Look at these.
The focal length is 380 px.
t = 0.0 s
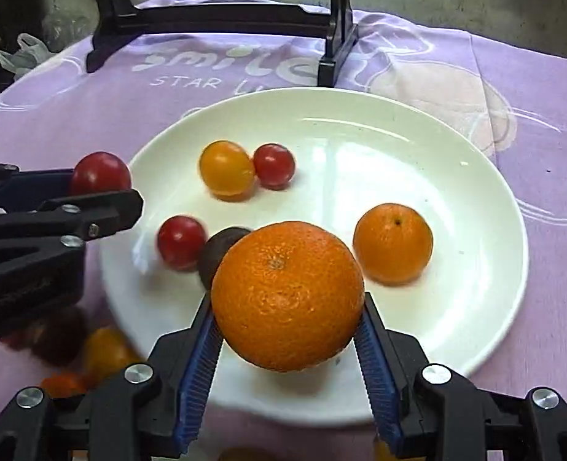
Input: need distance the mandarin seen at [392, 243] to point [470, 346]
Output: About 6.6 cm.
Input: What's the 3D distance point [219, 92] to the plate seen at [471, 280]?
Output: Close to 28.4 cm.
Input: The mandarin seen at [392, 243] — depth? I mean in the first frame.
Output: 18.8 cm, roughly.
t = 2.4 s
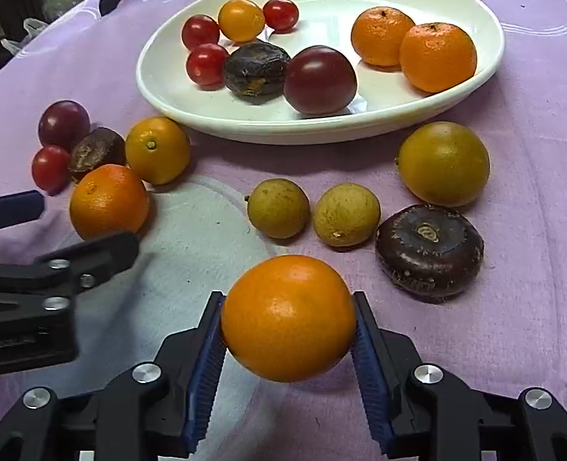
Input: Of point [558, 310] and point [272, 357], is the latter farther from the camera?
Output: no
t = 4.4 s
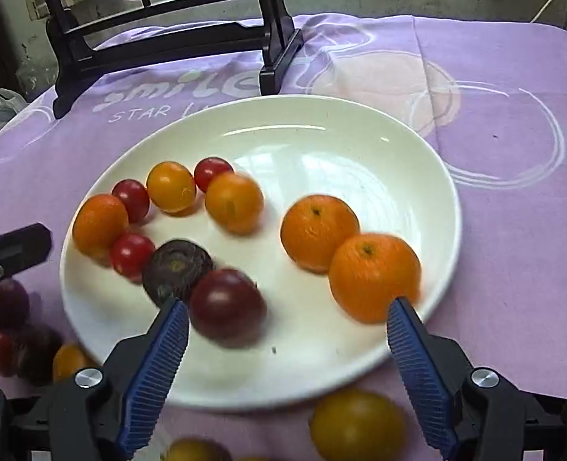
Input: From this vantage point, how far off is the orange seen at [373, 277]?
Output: That's 16.8 cm.
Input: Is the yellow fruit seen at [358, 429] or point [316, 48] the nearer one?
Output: The closer one is the yellow fruit seen at [358, 429].
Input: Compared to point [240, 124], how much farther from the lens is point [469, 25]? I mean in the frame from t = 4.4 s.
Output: Roughly 9.7 cm farther from the camera.
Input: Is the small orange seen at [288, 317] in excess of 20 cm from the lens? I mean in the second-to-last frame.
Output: no
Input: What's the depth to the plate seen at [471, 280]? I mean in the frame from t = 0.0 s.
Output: Close to 19.7 cm.
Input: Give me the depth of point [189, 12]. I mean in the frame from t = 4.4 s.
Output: About 100.6 cm from the camera.
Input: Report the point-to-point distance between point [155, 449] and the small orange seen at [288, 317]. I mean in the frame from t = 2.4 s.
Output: roughly 4.7 cm
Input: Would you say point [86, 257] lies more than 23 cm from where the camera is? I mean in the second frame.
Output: no
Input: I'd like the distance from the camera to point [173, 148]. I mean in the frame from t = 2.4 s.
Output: About 18.5 cm from the camera.
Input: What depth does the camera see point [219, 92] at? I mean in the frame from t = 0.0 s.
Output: Estimated at 35.3 cm.
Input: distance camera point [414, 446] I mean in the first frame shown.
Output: Somewhere near 6.3 cm.
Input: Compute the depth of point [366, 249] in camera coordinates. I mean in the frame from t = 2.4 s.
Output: Estimated at 15.7 cm.
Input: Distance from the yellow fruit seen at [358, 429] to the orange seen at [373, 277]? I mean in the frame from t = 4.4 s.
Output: Approximately 6.8 cm.
